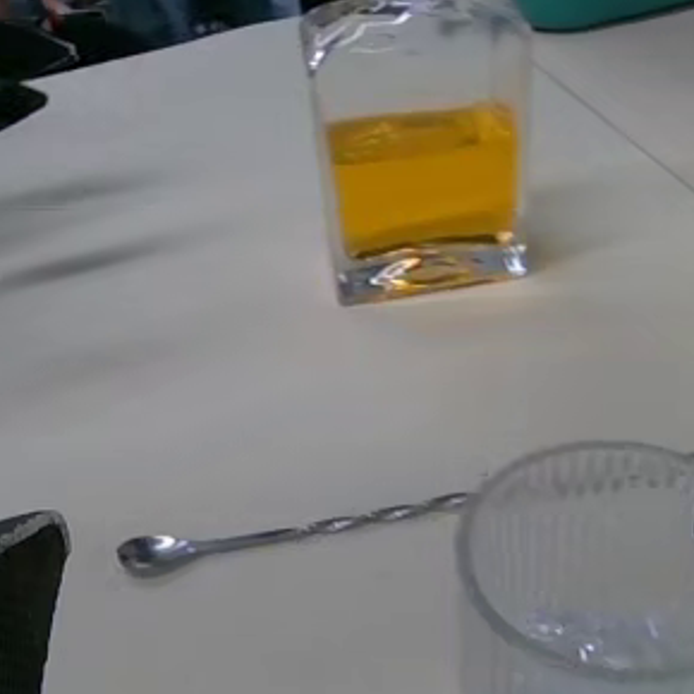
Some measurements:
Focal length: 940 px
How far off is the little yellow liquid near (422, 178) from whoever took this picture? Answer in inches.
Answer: 15.8 in
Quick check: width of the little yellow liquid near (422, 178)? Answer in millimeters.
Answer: 78 mm
